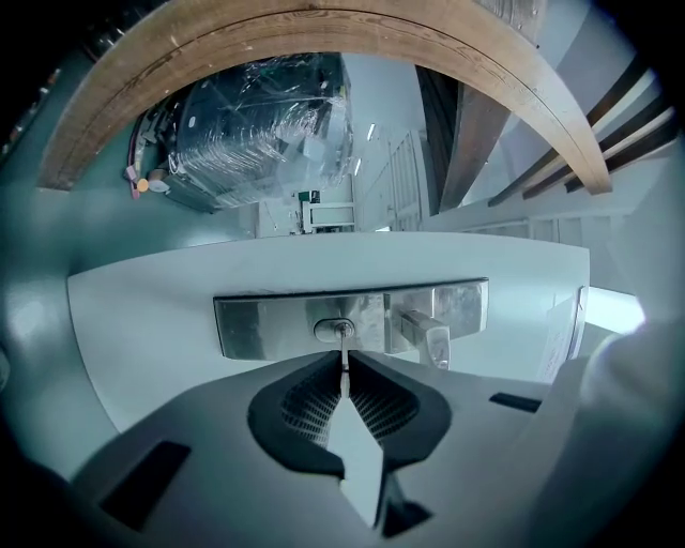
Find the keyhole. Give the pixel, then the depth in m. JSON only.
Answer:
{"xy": [335, 330], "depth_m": 0.155}

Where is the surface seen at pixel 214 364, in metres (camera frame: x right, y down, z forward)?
(-0.154, 0.108, 0.149)

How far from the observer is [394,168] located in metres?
2.558

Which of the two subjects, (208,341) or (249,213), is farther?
(249,213)

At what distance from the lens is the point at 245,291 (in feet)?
0.491

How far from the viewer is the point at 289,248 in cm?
15.3

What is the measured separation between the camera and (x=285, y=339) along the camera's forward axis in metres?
0.152

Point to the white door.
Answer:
(150, 310)

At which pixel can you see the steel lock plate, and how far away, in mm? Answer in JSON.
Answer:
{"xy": [267, 324], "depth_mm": 149}

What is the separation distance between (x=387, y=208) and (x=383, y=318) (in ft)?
10.886

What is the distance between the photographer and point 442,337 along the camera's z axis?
112 mm

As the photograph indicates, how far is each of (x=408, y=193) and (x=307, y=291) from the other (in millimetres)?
2750

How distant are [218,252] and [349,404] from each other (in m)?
0.229

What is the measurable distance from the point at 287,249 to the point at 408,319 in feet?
0.444

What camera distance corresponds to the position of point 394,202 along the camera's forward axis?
280.7 cm

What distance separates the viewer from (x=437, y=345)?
11.1 centimetres

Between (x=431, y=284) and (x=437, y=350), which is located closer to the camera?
(x=437, y=350)

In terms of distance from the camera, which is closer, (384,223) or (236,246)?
(236,246)

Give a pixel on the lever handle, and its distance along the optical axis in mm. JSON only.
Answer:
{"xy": [427, 334], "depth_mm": 113}

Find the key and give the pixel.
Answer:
(345,361)

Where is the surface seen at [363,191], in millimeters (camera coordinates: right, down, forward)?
(516, -2170, 3884)

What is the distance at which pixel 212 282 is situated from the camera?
14.6cm
